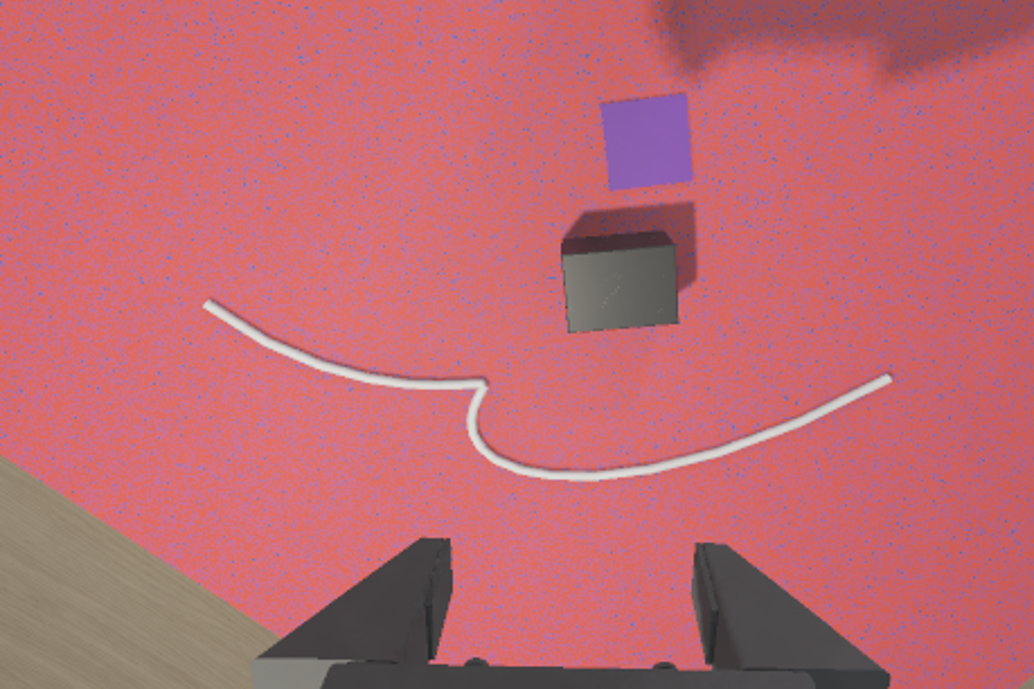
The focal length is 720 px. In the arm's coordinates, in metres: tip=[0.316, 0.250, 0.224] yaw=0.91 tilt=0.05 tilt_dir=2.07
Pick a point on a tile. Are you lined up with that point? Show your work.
Tile: at (647, 142)
Where the gripper would land: (569, 307)
Offset right in the picture: about 0.046 m
Offset up in the picture: about 0.092 m
Picture right, in the arm's axes = (cos(yaw), sin(yaw)) = (cos(0.91), sin(0.91)) = (0.614, 0.790)
Picture up, in the arm's axes = (-sin(yaw), cos(yaw)) = (-0.790, 0.614)
Move = offset right * picture right + offset up * picture up = 0.046 * (0.614, 0.790) + 0.092 * (-0.790, 0.614) = (-0.044, 0.093) m
Goal = tip + move = (0.316, 0.250) + (-0.044, 0.093) = (0.272, 0.343) m
Distance to move = sqrt((-0.044)^2 + 0.093^2) = 0.103 m
Lined up (within 0.02 m)? 0.103 >= 0.02, so no
